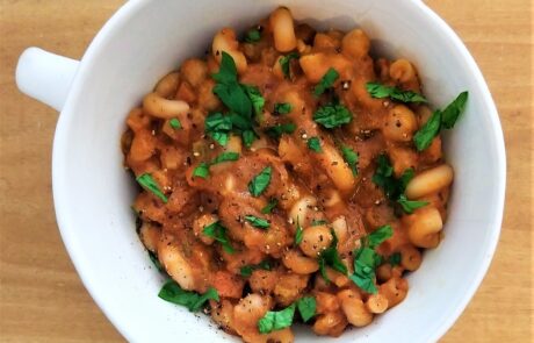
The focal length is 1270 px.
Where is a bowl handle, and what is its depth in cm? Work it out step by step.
Pixel: (45, 76)
Endpoints: (19, 58), (67, 91)
Apparent size = √((67 − 19)² + (91 − 58)²) = 58 px
True size ≈ 1.9 cm
Distance from the camera = focal length × true size / apparent size = 1270 × 1.9 / 58 = 41.6 cm
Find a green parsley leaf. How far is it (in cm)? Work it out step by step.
Pixel: (231, 87)
Endpoints: (222, 51), (245, 116)
Apparent size = √((245 − 222)² + (116 − 51)²) = 69 px
True size ≈ 2.2 cm
Distance from the camera = focal length × true size / apparent size = 1270 × 2.2 / 69 = 40.5 cm
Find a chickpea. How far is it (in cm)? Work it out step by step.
Pixel: (316, 240)
Endpoints: (303, 251), (327, 228)
Apparent size = √((327 − 303)² + (251 − 228)²) = 33 px
True size ≈ 1.1 cm
Distance from the camera = focal length × true size / apparent size = 1270 × 1.1 / 33 = 42.3 cm
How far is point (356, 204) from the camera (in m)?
0.41
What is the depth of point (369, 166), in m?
0.41
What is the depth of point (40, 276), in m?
0.47
